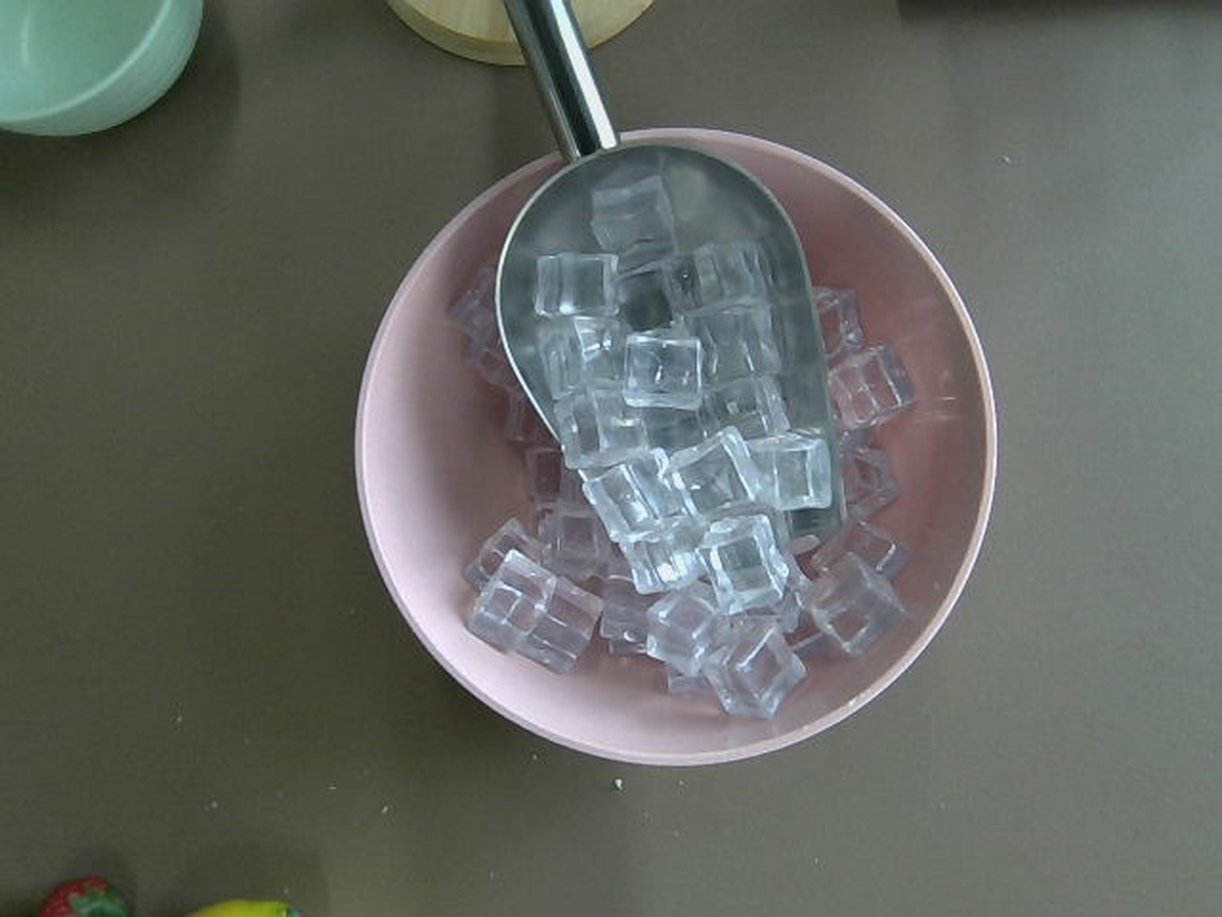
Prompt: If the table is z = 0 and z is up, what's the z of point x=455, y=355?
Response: About 0.056m.

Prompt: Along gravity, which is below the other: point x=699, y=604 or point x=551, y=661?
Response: Point x=551, y=661.

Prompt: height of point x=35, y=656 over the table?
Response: About 0.000m.

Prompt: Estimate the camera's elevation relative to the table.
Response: About 0.371m.

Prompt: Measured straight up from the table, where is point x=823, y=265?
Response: About 0.055m.

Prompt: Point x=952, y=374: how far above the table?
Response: About 0.082m.

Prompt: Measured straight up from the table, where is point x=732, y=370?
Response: About 0.087m.

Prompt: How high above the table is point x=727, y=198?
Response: About 0.102m.

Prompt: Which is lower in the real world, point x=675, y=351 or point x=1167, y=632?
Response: Point x=1167, y=632.

